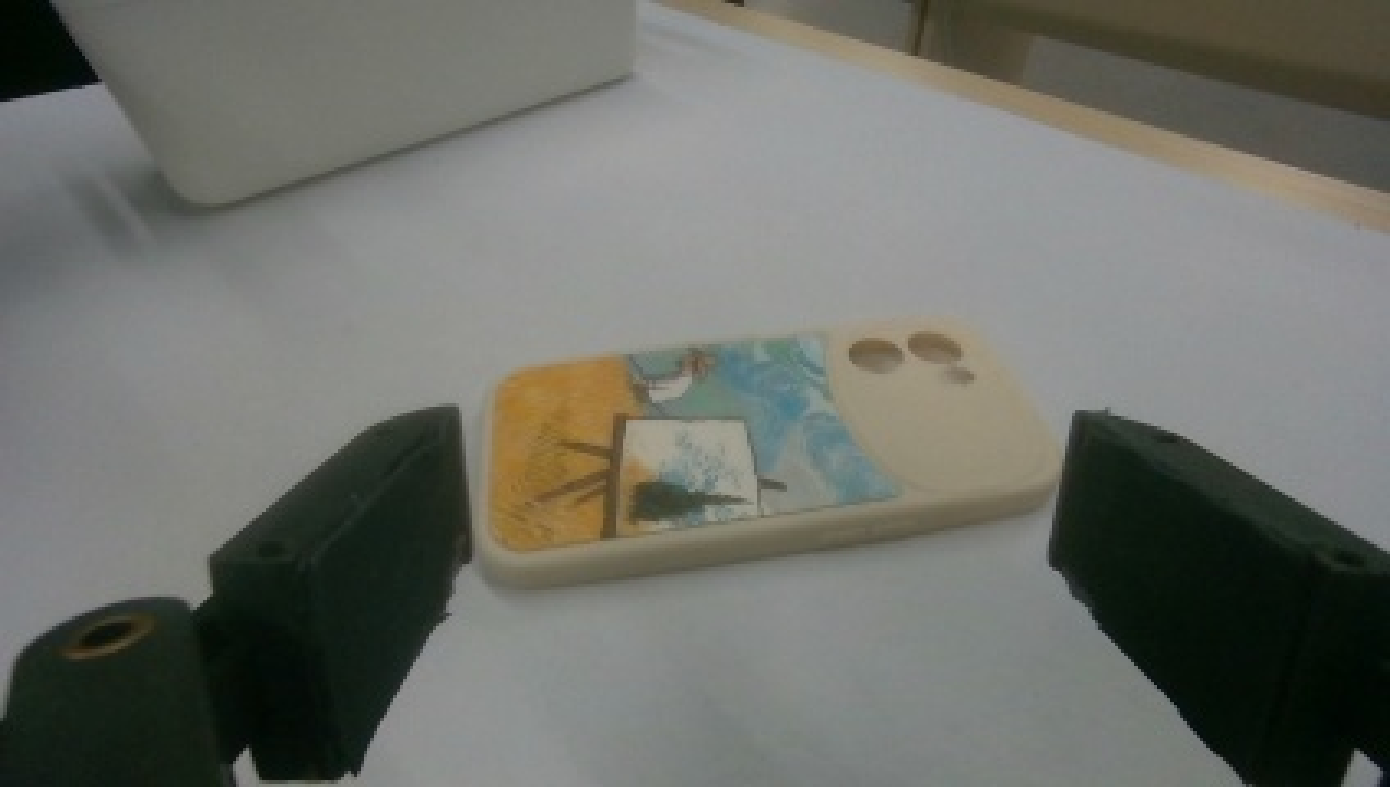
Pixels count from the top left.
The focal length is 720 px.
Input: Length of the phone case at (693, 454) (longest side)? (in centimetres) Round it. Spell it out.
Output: seventeen centimetres
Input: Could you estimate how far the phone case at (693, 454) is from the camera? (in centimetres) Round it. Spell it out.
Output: twenty-one centimetres
